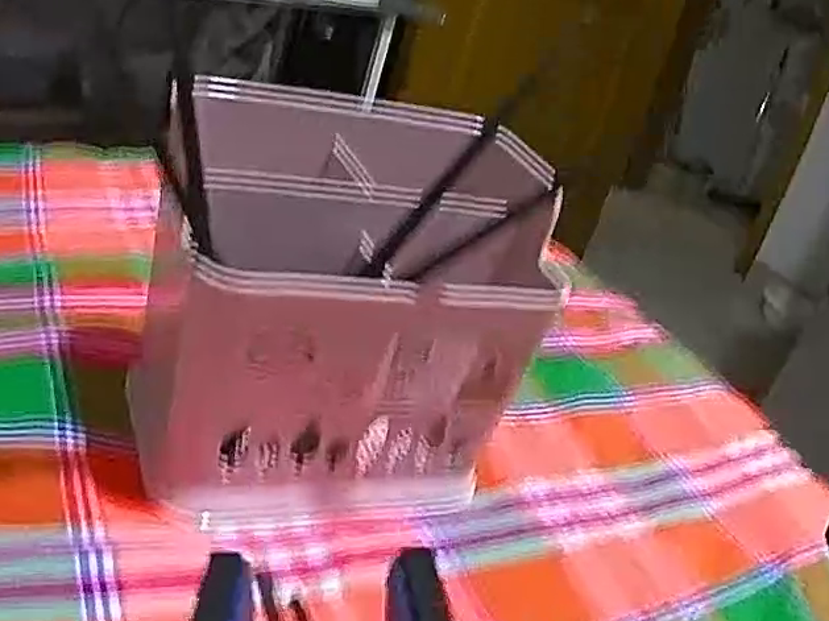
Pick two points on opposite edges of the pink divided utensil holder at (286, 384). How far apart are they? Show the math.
True size ≈ 17.1 cm
Opposite edges: (316, 511), (388, 105)
Size in pixels = sqrt((388 - 316)^2 + (511 - 105)^2) = 412 px
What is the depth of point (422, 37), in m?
1.537
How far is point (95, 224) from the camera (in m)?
0.491
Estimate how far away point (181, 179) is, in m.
0.240
